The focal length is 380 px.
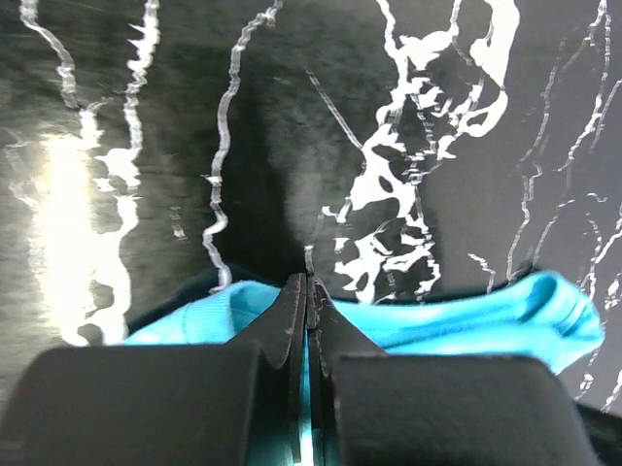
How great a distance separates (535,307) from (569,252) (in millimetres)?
35

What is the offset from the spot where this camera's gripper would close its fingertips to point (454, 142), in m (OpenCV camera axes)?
(0.058, -0.057, 0.001)

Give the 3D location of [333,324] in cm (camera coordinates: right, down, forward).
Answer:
(0.5, 2.2, 9.3)

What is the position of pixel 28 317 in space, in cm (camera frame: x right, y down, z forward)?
(-9.7, 2.8, 12.7)

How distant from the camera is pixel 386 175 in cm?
14.7

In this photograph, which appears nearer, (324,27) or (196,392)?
(196,392)

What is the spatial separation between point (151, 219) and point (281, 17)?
0.077 meters

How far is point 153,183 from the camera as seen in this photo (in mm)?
123

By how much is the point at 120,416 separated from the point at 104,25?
4.42 inches

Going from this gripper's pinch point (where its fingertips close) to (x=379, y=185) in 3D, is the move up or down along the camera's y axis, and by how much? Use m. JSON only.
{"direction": "up", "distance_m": 0.039}

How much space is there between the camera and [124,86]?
0.362 ft

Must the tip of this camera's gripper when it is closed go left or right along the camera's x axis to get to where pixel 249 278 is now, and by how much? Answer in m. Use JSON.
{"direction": "left", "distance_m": 0.022}

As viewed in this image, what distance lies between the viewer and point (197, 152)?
0.405ft

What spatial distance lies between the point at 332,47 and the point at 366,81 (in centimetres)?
1.6

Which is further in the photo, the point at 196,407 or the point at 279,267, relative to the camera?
the point at 279,267

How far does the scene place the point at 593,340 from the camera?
194mm

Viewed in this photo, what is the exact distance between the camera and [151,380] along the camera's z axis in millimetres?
31

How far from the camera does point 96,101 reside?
0.360 feet

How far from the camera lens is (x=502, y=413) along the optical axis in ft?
0.099

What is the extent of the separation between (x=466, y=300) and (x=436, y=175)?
0.216ft

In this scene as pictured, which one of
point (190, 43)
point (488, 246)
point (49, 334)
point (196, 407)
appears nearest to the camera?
point (196, 407)

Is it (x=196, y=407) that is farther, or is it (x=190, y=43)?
(x=190, y=43)

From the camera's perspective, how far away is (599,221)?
193mm

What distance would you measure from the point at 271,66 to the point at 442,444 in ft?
0.386

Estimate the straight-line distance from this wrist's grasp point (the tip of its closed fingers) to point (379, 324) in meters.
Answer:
0.041

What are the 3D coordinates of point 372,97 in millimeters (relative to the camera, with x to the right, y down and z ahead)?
(21, -49, 134)

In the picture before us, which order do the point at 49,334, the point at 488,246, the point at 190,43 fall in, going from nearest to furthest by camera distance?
1. the point at 190,43
2. the point at 49,334
3. the point at 488,246
